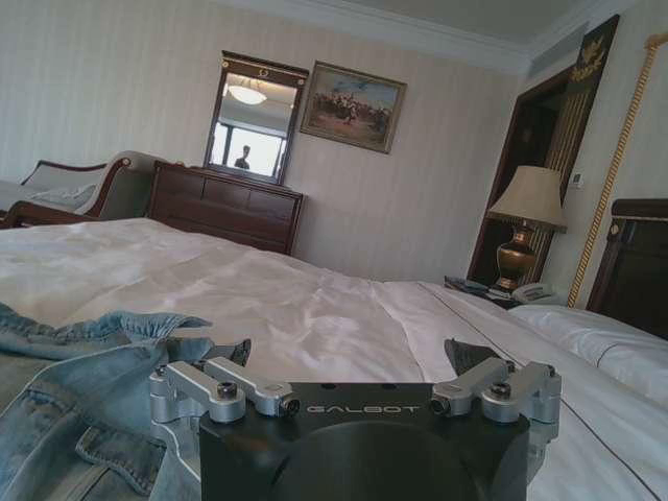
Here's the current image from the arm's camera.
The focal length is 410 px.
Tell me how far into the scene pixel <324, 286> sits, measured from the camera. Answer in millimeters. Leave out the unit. 1401
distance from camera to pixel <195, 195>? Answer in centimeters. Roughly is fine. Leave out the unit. 317
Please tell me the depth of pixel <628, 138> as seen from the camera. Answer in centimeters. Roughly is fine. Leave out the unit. 200
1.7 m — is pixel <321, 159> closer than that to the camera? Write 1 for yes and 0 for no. 0
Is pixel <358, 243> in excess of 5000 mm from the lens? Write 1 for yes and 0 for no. 0
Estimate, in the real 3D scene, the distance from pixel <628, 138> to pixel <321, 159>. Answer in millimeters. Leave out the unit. 2253
